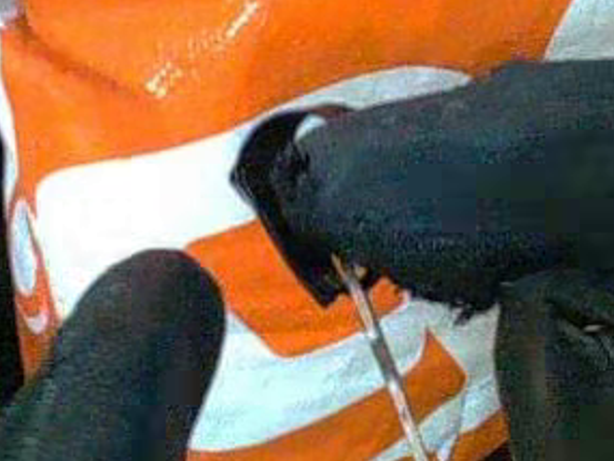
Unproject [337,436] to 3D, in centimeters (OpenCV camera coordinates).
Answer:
(1.1, 7.7, 32.4)

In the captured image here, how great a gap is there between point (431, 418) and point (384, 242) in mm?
268

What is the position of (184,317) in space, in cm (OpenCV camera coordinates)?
(-1.3, 1.0, 9.4)

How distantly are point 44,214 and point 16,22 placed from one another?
0.065 metres

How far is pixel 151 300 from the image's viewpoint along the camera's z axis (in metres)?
0.092

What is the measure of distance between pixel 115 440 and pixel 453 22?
223 millimetres

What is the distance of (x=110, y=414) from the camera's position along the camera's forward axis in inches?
2.71

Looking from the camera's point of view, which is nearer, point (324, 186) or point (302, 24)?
point (324, 186)

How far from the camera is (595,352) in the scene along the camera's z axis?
0.078 meters

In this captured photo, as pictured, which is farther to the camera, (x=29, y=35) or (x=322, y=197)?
(x=29, y=35)

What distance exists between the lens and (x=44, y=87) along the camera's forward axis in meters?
0.278

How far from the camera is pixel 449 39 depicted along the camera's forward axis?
26.8cm

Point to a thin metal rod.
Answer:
(410, 436)

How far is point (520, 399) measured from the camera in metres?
0.086

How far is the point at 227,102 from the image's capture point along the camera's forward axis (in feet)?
0.829

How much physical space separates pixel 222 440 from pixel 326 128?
22.7cm

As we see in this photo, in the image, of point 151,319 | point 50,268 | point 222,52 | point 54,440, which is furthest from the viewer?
point 50,268

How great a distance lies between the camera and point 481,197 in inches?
3.81
